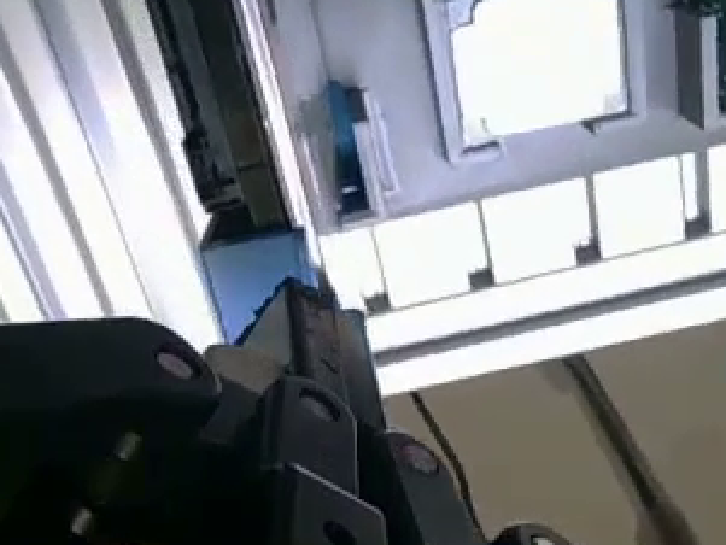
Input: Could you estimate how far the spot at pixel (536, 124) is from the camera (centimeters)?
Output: 31.7
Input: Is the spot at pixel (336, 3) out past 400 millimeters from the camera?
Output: no
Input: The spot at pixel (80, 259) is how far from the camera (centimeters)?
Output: 34.9
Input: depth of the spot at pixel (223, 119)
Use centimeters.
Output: 17.6
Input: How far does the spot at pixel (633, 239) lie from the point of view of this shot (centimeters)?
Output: 36.1
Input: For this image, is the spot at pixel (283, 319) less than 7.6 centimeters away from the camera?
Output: no
